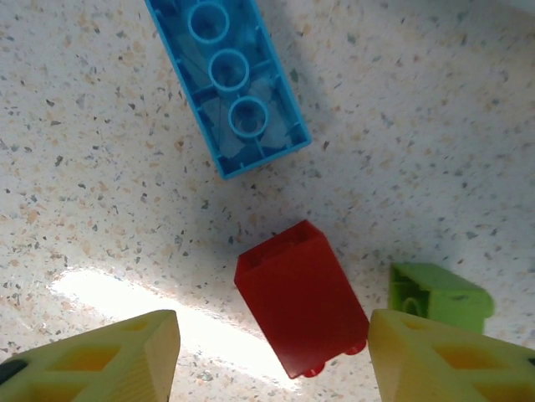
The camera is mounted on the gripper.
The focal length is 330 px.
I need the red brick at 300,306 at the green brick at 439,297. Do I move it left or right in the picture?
right
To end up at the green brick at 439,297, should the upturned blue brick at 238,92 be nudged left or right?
right
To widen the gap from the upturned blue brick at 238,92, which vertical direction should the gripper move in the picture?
down
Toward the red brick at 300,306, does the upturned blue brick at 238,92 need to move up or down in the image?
down
